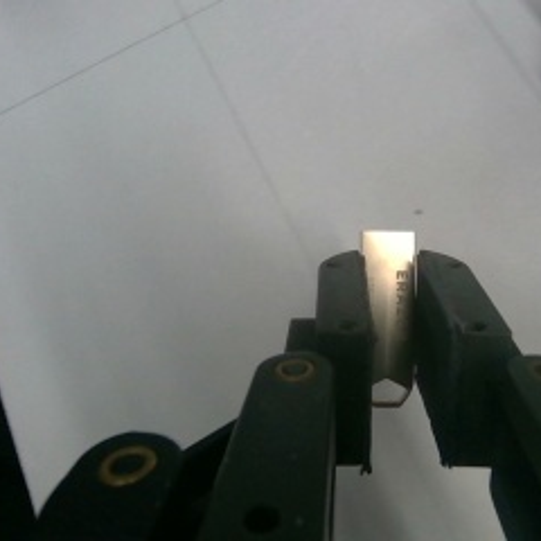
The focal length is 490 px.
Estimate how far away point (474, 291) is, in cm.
8.7
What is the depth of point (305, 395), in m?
0.064
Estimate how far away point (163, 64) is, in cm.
17.8
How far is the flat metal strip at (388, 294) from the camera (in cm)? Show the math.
Actual span ≈ 3.5 cm
Endpoints: (388, 231), (388, 406)
Span in the image = 406 − 231 = 175 px
Distance = focal length × actual span / span in the image = 490 × 3.5 / 175 = 9.8 cm
